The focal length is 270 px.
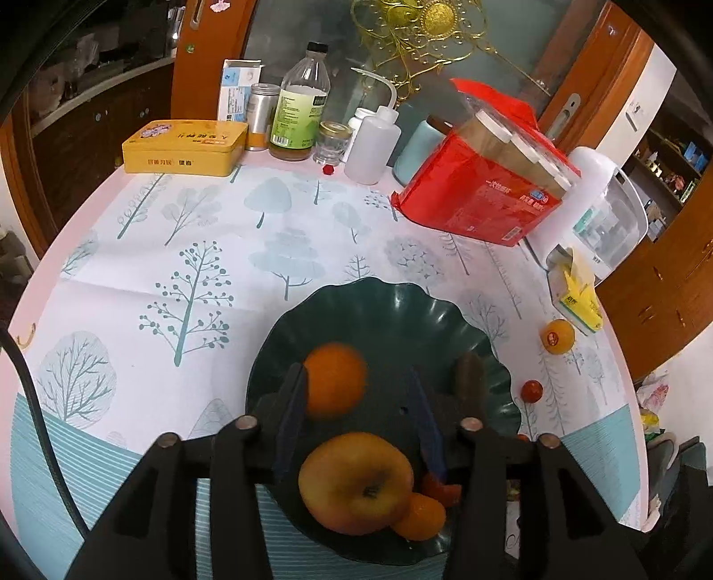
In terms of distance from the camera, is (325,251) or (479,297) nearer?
(325,251)

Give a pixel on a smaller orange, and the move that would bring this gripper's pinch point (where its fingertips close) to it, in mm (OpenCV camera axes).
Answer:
(421, 518), offset (42, 100, -2)

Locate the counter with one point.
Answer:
(134, 277)

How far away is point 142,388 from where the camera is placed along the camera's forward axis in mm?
153

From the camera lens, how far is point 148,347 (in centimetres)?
17.1

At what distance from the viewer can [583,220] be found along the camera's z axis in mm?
377

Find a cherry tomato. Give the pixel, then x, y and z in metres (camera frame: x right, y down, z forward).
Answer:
[531,389], at (0.203, 0.100, 0.255)

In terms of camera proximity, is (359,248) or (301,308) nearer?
(301,308)

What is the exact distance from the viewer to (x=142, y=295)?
191 mm

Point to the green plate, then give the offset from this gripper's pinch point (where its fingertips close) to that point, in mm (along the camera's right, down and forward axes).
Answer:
[383,308], offset (27, -29, 121)

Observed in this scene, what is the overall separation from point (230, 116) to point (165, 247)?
28.1 cm

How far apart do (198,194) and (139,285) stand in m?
0.149

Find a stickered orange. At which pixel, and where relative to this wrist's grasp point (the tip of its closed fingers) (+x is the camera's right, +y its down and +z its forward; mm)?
[557,337], offset (292, 15, 184)

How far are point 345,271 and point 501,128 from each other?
0.260 m

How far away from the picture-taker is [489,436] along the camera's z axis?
6.8 centimetres

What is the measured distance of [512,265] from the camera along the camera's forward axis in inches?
17.18

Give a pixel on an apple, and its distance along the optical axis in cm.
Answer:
[354, 483], 11.9 cm

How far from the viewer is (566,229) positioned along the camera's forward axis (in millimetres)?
401

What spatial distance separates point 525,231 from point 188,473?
555mm

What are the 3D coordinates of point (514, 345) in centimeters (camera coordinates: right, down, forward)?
(21.1, 5.7, 31.4)

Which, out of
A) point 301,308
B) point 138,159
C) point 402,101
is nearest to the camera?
point 301,308

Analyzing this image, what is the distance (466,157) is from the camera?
0.278m

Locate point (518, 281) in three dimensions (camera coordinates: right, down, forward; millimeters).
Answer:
(281, -36, 411)
